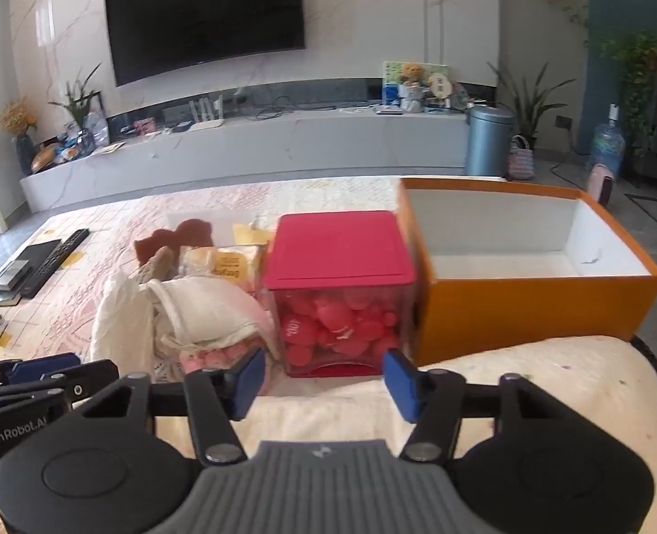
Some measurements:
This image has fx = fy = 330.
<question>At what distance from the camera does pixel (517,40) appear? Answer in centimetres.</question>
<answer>150.7 cm</answer>
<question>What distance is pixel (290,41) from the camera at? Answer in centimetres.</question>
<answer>153.6 cm</answer>
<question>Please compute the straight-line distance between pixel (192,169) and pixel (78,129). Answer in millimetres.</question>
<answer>1018 mm</answer>
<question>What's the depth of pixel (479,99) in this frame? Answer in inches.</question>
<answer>69.1 in</answer>
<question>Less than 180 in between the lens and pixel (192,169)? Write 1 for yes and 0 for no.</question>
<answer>1</answer>
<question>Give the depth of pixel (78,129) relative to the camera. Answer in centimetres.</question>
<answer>175.5 cm</answer>
